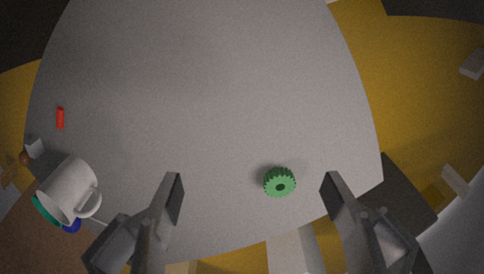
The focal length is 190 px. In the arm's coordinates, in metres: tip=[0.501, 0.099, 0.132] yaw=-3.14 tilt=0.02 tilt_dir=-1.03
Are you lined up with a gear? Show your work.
Gear: pixel (277, 178)
Where the gripper would land: (247, 115)
Error right in the picture: about 0.040 m
Error up in the picture: about -0.077 m
Picture right, in the arm's axes = (cos(yaw), sin(yaw)) = (cos(-3.14), sin(-3.14)) = (-1.000, -0.002)
Picture up, in the arm's axes = (-sin(yaw), cos(yaw)) = (0.002, -1.000)
Move = error right * picture right + error up * picture up = 0.040 * (-1.000, -0.002) + (-0.077) * (0.002, -1.000) = (-0.040, 0.077) m
Goal = tip + move = (0.501, 0.099) + (-0.040, 0.077) = (0.461, 0.176) m
Distance to move = sqrt((-0.040)^2 + 0.077^2) = 0.087 m
Lined up (within 0.02 m)? 0.087 >= 0.02, so no
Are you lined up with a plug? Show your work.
Plug: pixel (60, 120)
Where the gripper would land: (247, 115)
Error right in the picture: about -0.288 m
Error up in the picture: about 0.005 m (measured in the arm's xy plane; from this camera angle, the point appears below the landing spot)
Picture right, in the arm's axes = (cos(yaw), sin(yaw)) = (cos(-3.14), sin(-3.14)) = (-1.000, -0.002)
Picture up, in the arm's axes = (-sin(yaw), cos(yaw)) = (0.002, -1.000)
Move = error right * picture right + error up * picture up = -0.288 * (-1.000, -0.002) + 0.005 * (0.002, -1.000) = (0.288, -0.004) m
Goal = tip + move = (0.501, 0.099) + (0.288, -0.004) = (0.789, 0.095) m
Distance to move = sqrt(0.288^2 + (-0.004)^2) = 0.288 m
Lined up (within 0.02 m)? 0.288 >= 0.02, so no
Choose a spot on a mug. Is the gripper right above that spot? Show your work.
Mug: pixel (69, 190)
Where the gripper would land: (247, 115)
Error right in the picture: about -0.270 m
Error up in the picture: about -0.091 m
Picture right, in the arm's axes = (cos(yaw), sin(yaw)) = (cos(-3.14), sin(-3.14)) = (-1.000, -0.002)
Picture up, in the arm's axes = (-sin(yaw), cos(yaw)) = (0.002, -1.000)
Move = error right * picture right + error up * picture up = -0.270 * (-1.000, -0.002) + (-0.091) * (0.002, -1.000) = (0.270, 0.092) m
Goal = tip + move = (0.501, 0.099) + (0.270, 0.092) = (0.771, 0.191) m
Distance to move = sqrt(0.270^2 + 0.092^2) = 0.285 m
Lined up (within 0.02 m)? 0.285 >= 0.02, so no
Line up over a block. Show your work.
Block: pixel (35, 147)
Where the gripper would land: (247, 115)
Error right in the picture: about -0.416 m
Error up in the picture: about -0.045 m
Picture right, in the arm's axes = (cos(yaw), sin(yaw)) = (cos(-3.14), sin(-3.14)) = (-1.000, -0.002)
Picture up, in the arm's axes = (-sin(yaw), cos(yaw)) = (0.002, -1.000)
Move = error right * picture right + error up * picture up = -0.416 * (-1.000, -0.002) + (-0.045) * (0.002, -1.000) = (0.416, 0.046) m
Goal = tip + move = (0.501, 0.099) + (0.416, 0.046) = (0.917, 0.145) m
Distance to move = sqrt(0.416^2 + 0.046^2) = 0.419 m
Lined up to begin with (within 0.02 m)? 0.419 >= 0.02, so no
